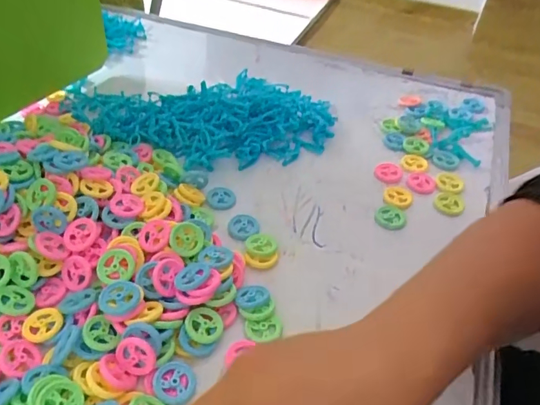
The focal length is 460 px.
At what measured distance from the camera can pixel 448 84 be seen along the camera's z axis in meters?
0.690

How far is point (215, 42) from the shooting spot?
783 mm

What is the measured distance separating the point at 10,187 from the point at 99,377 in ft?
0.616

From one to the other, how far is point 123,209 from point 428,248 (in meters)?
0.284

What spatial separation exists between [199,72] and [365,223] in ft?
1.781

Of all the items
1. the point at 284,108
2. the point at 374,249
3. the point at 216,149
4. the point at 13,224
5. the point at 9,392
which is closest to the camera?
the point at 9,392

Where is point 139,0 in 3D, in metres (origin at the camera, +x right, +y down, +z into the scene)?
(-0.309, -0.477, 1.067)

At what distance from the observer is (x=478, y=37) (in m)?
1.947

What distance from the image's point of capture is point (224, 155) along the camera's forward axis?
0.505 metres

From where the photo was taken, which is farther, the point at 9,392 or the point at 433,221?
the point at 433,221

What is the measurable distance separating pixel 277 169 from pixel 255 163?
0.026 m

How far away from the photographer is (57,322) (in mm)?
343

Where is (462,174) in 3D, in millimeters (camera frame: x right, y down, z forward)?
(220, -32, 534)

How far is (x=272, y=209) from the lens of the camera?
18.65 inches

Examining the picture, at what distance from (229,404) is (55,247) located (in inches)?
9.15

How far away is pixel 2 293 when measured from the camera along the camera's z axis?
1.149 feet

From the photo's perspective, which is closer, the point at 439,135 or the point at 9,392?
the point at 9,392

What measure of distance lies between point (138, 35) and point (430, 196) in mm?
535

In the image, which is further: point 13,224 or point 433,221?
point 433,221

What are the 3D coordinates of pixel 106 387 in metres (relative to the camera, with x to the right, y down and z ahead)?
(-0.112, 0.126, 0.306)

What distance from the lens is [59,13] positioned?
0.576 metres

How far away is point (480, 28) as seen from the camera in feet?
6.272

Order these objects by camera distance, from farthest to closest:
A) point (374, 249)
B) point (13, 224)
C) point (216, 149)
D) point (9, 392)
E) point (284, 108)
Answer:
point (284, 108)
point (216, 149)
point (374, 249)
point (13, 224)
point (9, 392)
